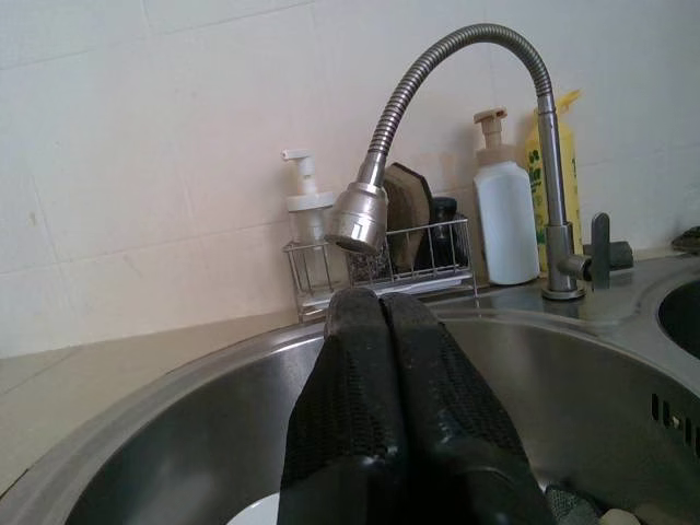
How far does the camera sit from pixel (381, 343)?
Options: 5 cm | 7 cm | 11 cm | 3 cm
7 cm
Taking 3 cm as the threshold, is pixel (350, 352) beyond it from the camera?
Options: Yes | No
Yes
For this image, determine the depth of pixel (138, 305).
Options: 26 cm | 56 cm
56 cm
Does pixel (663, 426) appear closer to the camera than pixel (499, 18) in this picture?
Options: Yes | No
Yes
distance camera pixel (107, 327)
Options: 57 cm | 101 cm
57 cm
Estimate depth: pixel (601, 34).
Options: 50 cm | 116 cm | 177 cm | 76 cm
50 cm
